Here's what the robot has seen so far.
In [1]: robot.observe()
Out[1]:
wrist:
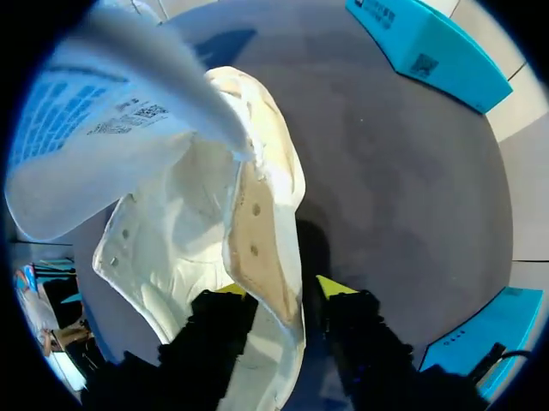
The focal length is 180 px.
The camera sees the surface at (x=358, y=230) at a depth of 15.9 centimetres.
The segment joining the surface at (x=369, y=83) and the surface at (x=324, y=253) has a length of 22.7 centimetres.
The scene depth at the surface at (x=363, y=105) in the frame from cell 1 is 17.6 centimetres.
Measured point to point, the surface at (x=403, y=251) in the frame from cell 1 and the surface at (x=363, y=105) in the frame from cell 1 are 17.1 centimetres apart.
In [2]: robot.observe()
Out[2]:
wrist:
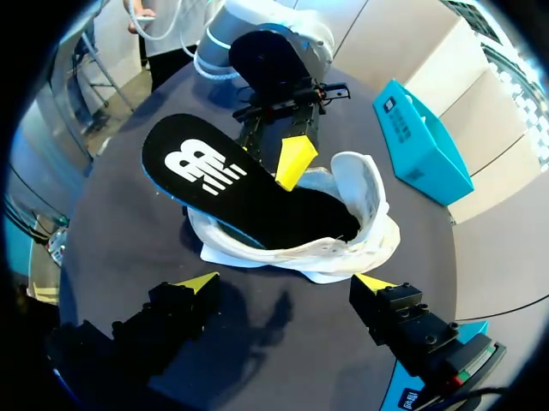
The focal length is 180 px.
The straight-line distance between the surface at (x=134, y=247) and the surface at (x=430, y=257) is 58.9 centimetres.
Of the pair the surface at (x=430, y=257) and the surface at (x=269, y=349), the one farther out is the surface at (x=430, y=257).
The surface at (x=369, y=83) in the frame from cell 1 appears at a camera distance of 18.1 centimetres.
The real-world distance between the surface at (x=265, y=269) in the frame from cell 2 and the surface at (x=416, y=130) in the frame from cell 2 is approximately 45.4 centimetres.
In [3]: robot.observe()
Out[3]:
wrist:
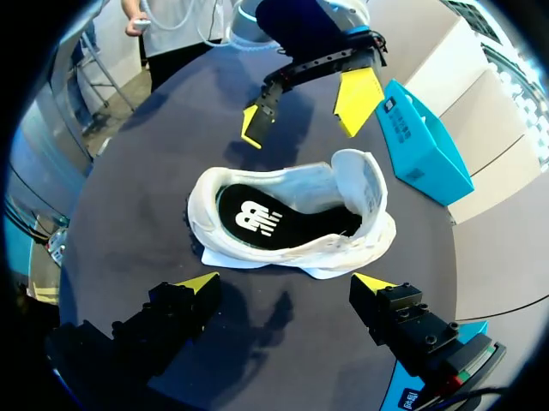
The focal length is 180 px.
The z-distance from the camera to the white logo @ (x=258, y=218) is 17.6 centimetres.
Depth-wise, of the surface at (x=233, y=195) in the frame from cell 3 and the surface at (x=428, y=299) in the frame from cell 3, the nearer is the surface at (x=233, y=195) in the frame from cell 3.
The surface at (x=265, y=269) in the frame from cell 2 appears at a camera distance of 22.4 centimetres.
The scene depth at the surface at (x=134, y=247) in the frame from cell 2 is 17.5 centimetres.
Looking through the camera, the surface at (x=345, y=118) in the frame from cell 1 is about 17.3 centimetres away.
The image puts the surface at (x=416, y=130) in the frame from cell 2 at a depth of 32.6 centimetres.
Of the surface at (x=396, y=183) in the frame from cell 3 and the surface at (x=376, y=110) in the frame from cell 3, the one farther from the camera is the surface at (x=376, y=110) in the frame from cell 3.
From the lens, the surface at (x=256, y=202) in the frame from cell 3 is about 17.8 centimetres away.
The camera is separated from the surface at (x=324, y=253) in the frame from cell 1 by 15.7 centimetres.
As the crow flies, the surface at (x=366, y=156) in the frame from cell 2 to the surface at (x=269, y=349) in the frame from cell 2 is 24.2 centimetres.
